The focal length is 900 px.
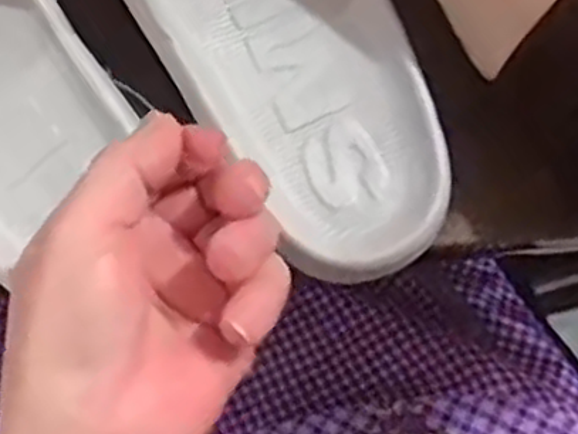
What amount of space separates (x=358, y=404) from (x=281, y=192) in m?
0.229

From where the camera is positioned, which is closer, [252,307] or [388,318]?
[252,307]

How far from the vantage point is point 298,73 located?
0.369 meters

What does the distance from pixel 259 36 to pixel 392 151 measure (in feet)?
0.238

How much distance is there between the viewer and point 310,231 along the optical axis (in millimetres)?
351

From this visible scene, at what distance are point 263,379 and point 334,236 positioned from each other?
24.1cm

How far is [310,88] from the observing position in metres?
0.367

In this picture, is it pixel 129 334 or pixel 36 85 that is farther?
pixel 36 85

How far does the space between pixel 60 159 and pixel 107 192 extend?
0.309ft

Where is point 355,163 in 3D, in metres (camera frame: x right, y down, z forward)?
(0.026, -0.021, 0.362)

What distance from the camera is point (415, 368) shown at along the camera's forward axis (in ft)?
1.824

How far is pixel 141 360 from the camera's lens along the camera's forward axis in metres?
0.262

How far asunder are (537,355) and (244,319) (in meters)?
0.335

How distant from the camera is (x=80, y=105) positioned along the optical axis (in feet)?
1.178

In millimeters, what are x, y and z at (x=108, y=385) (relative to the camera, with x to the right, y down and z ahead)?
(-51, 47, 254)

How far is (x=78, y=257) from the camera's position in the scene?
0.259 m

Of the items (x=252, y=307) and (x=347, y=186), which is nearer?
(x=252, y=307)

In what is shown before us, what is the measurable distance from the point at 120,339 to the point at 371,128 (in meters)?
0.150

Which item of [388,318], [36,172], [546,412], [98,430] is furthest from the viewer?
[388,318]

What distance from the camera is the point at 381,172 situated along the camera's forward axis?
1.186 feet

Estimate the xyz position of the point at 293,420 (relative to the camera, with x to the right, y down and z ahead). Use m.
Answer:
(0.002, 0.118, 0.540)

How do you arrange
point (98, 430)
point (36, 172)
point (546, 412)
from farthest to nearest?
point (546, 412) → point (36, 172) → point (98, 430)

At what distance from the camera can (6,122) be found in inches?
14.09
